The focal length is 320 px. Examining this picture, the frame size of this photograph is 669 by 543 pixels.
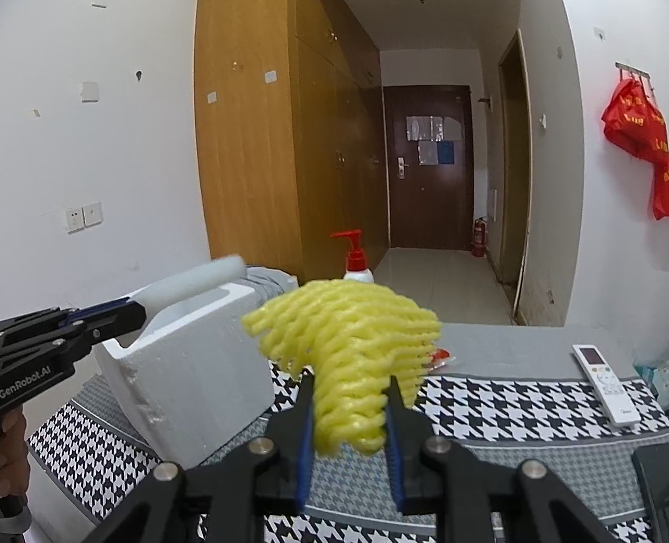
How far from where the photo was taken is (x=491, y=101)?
2675 mm

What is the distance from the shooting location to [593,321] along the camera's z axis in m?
1.089

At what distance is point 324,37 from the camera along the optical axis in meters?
1.642

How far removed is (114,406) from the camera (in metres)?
0.380

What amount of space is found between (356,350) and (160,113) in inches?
65.75

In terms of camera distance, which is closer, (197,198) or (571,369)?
(571,369)

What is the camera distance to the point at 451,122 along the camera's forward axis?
10.812 feet

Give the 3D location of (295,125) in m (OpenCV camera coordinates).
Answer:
(-0.191, -0.701, 1.416)

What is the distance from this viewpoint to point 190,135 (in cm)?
150.0

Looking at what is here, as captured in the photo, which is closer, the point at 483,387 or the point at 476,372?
the point at 483,387

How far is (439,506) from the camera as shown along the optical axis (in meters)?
0.056

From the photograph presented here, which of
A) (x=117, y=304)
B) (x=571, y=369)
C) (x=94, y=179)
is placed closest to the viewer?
(x=117, y=304)

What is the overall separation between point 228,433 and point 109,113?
138.5 centimetres

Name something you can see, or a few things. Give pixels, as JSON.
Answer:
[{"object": "yellow foam mesh sleeve", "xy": [348, 364]}]

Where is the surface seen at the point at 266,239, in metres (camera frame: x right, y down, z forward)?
(-0.350, -0.167, 1.614)

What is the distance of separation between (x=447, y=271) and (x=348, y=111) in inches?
70.70

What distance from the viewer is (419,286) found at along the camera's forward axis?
2.733 metres

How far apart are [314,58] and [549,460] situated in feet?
6.441
